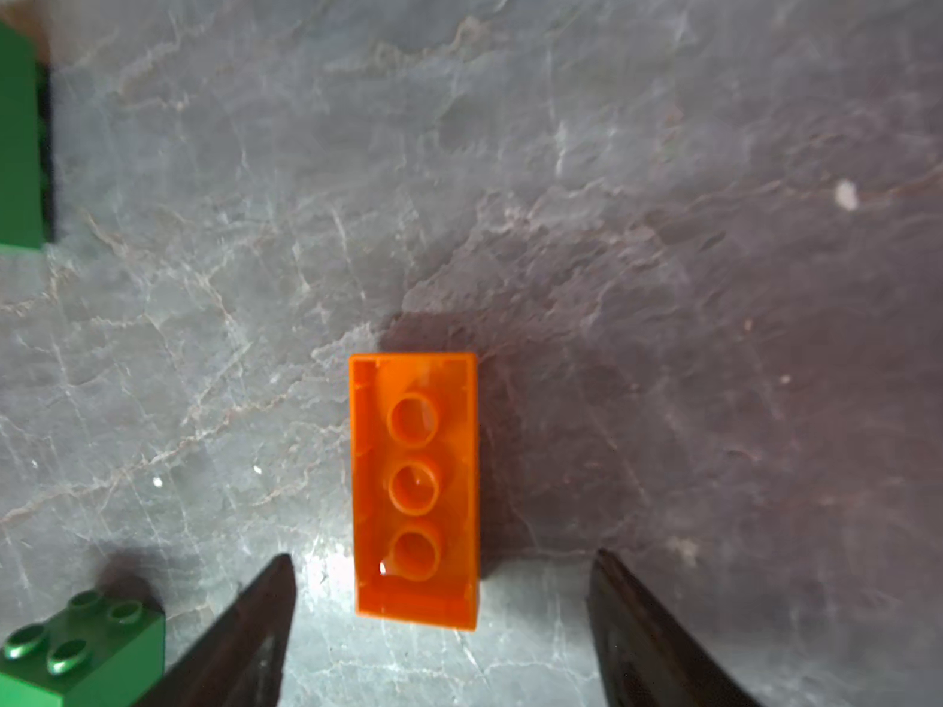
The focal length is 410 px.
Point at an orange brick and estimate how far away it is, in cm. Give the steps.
Pixel: (411, 393)
Endpoints: (412, 354), (417, 622)
Size in the image = √((417 - 412)² + (622 - 354)²) = 268 px
True size ≈ 6.4 cm
Depth = focal length · true size / size in the image = 410 · 6.4 / 268 = 9.8 cm
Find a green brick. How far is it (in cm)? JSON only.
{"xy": [79, 664], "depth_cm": 11.6}
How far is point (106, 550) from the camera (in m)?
0.141
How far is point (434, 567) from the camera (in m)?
0.102
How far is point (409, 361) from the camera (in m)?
0.102
